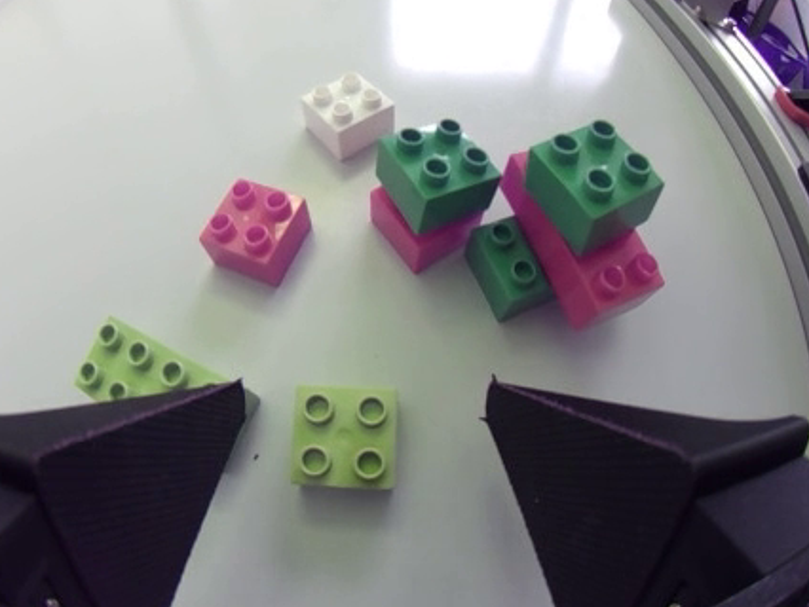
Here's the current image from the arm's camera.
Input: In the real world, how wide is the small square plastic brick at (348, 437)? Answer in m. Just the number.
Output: 0.030
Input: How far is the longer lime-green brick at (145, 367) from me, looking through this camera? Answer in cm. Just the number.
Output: 13.0
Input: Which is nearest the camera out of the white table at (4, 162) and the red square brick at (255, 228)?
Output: red square brick
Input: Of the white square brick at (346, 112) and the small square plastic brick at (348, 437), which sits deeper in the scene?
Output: white square brick
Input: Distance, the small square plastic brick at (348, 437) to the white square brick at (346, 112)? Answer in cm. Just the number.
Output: 12.9
